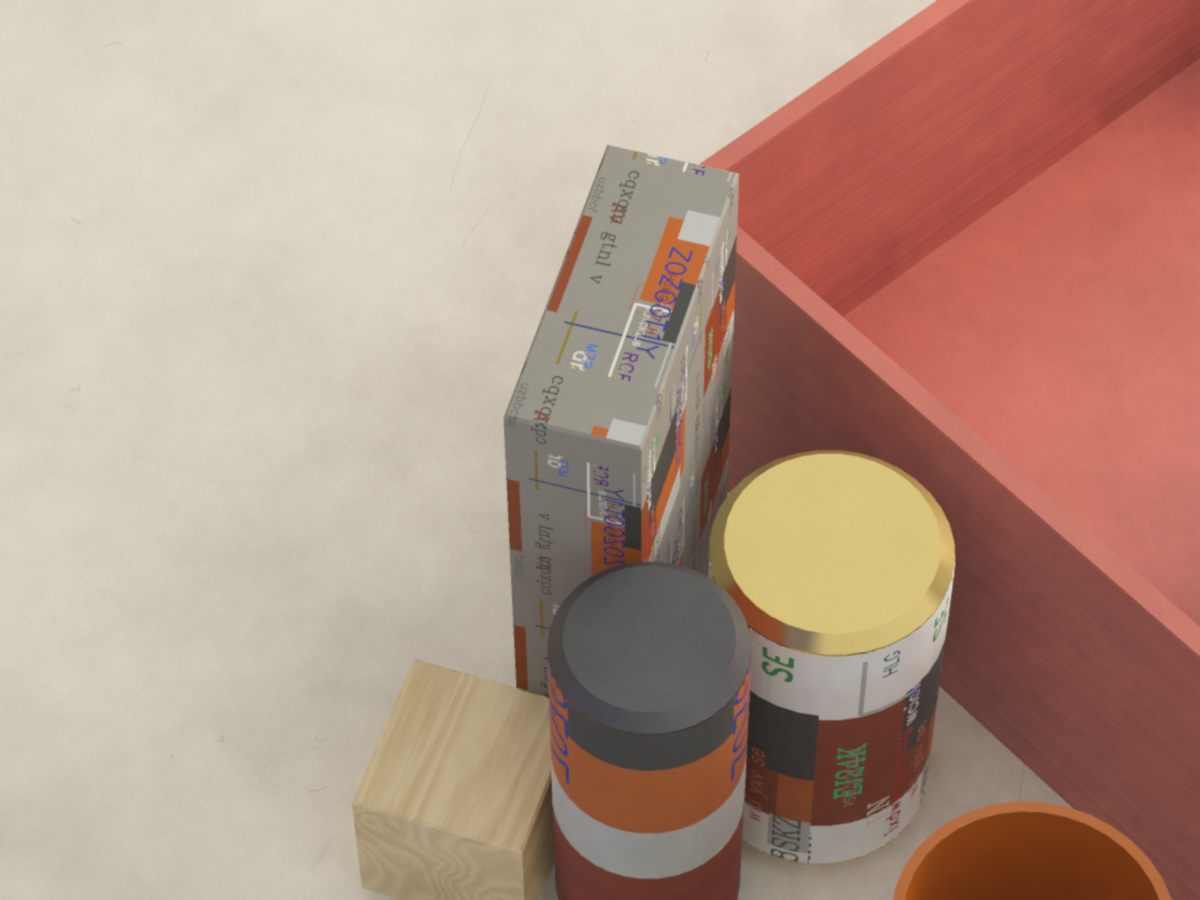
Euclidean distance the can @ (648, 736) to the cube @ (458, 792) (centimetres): 10
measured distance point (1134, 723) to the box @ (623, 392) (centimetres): 18
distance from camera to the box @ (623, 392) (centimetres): 95
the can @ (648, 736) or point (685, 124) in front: can @ (648, 736)
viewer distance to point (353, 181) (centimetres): 123
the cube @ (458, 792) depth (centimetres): 104
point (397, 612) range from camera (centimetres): 113
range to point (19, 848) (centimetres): 109
